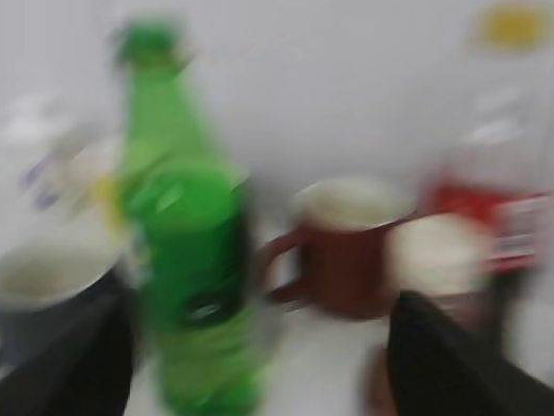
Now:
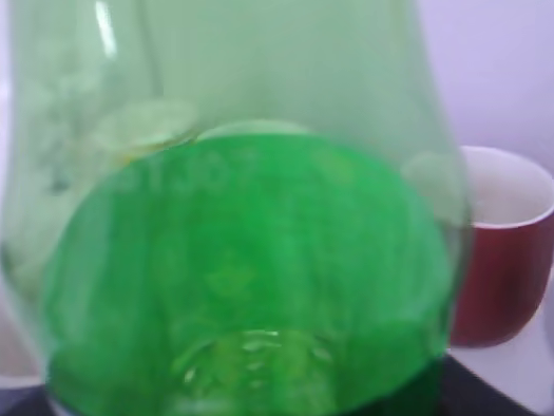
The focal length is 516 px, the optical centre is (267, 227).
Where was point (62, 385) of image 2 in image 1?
on the gripper
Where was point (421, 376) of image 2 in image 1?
on the gripper
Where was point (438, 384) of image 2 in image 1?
on the gripper
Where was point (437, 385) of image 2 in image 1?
on the gripper
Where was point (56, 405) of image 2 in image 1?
on the gripper
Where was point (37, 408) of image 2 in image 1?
on the gripper
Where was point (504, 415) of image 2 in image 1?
on the gripper
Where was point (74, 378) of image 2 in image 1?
on the gripper
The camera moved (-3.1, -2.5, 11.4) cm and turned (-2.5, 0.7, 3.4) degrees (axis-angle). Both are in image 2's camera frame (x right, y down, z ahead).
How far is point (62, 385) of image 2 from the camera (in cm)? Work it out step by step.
In image 1: it moves with the camera, so can't triangulate
Estimated depth ~ 8.3 cm
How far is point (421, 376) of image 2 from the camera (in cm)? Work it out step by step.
In image 1: it moves with the camera, so can't triangulate
Estimated depth ~ 8.4 cm
